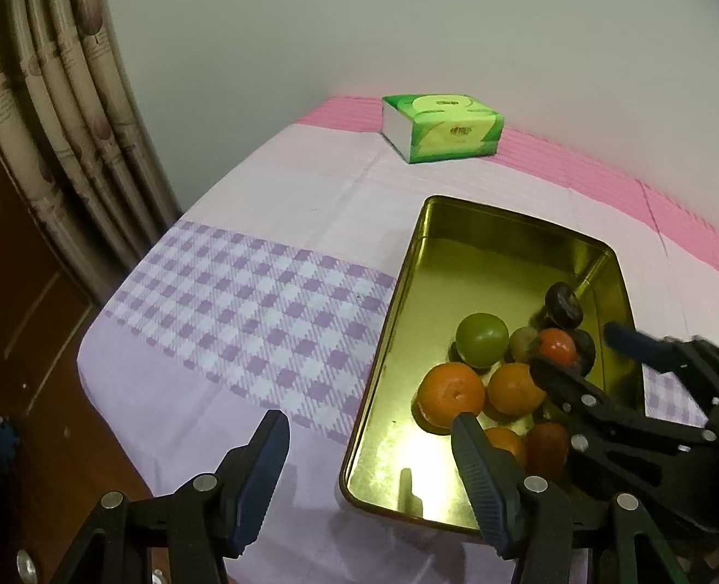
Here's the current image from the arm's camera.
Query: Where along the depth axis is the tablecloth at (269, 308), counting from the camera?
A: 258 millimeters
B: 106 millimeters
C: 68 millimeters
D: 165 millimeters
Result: A
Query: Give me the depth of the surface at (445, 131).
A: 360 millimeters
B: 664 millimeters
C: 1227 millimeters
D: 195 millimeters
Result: A
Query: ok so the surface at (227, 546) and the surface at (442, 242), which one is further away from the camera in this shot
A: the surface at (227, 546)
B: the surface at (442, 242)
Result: B
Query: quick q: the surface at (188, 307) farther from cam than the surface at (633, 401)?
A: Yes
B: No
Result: A
